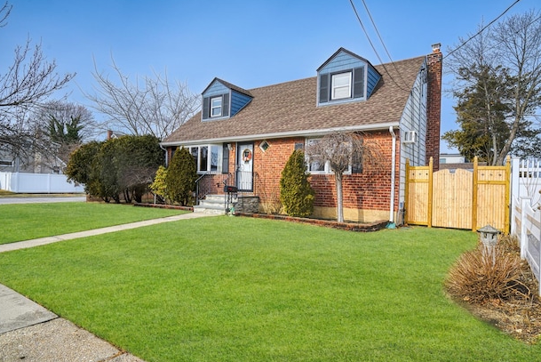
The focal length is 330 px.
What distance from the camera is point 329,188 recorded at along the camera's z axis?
12.0 meters

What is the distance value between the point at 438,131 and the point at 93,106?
999 inches

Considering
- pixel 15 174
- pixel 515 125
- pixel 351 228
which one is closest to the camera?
pixel 351 228

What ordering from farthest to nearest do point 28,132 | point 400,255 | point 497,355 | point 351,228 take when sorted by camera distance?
point 351,228
point 28,132
point 400,255
point 497,355

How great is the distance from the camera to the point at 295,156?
11.4 meters

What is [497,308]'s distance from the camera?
389 cm

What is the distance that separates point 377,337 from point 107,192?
17151mm

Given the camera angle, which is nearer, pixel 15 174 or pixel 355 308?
pixel 355 308

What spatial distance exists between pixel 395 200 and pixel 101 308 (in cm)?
893

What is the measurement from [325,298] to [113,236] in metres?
6.06

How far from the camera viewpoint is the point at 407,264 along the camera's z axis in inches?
223

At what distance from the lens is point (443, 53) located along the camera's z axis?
14.5 m

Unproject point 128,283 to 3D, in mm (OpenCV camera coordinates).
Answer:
(-2049, 1474, 4756)

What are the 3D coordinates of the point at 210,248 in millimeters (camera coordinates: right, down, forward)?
(-1234, 1383, 6731)

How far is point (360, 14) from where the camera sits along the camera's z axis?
8.70 meters

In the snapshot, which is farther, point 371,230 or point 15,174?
point 15,174

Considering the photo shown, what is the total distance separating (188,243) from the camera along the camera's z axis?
7.22m

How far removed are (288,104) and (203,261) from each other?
10.7 metres

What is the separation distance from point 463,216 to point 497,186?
4.16 feet

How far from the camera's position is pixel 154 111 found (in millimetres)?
28395

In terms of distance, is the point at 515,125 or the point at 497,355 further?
the point at 515,125

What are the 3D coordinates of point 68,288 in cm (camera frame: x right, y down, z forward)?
(-279, 149, 458)

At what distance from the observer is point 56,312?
3.84 m
